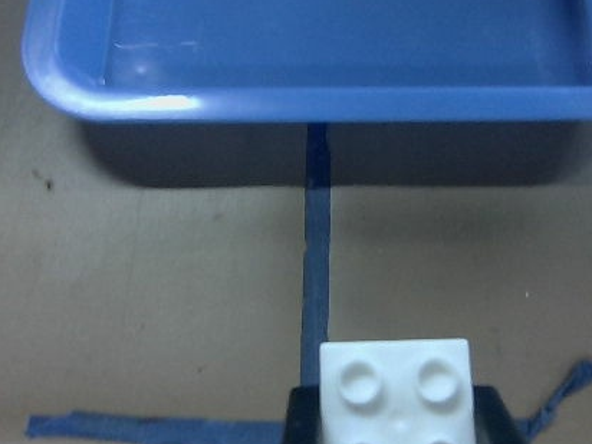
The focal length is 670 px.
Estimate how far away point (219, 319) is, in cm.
25.4
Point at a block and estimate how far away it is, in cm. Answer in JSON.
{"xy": [394, 397], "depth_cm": 14.1}
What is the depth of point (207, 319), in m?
0.25
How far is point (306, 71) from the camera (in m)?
0.29
